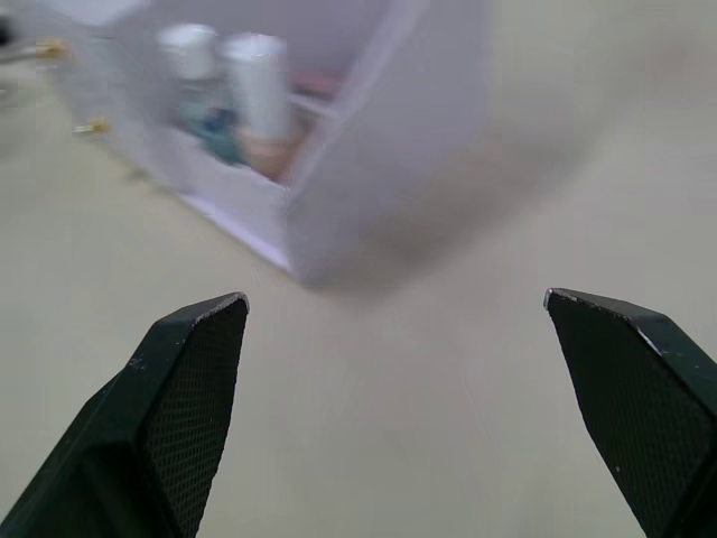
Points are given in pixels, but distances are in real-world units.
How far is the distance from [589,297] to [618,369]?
0.062 feet

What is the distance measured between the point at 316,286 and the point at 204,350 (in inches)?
7.24

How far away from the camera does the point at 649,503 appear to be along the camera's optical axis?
0.068 m

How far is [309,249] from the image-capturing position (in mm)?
244

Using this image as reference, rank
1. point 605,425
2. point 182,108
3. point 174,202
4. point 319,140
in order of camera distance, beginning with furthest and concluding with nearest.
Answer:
point 174,202
point 182,108
point 319,140
point 605,425

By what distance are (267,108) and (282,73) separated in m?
0.020

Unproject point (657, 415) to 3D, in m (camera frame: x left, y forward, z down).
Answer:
(-0.045, 0.066, 0.022)

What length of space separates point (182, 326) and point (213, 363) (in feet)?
0.035

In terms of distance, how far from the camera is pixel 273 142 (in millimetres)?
231

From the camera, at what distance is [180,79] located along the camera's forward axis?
25.1cm

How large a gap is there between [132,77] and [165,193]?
0.094 m

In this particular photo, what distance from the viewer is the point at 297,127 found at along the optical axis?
226 mm

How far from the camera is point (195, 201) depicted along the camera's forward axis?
12.11 inches

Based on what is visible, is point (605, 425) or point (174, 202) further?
point (174, 202)

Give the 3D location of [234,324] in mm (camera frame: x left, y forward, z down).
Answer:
(26, 93, 12)

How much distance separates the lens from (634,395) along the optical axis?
7.1cm

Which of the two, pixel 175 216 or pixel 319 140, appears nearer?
pixel 319 140

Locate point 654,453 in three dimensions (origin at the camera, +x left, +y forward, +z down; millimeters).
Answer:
(-45, 66, 29)

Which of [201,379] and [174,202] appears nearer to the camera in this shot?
[201,379]

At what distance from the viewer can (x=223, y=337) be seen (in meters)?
0.085

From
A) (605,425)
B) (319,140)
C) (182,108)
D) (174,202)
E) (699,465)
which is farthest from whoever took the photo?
(174,202)

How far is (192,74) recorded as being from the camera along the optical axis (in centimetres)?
24.0

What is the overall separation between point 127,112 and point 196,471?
274 mm
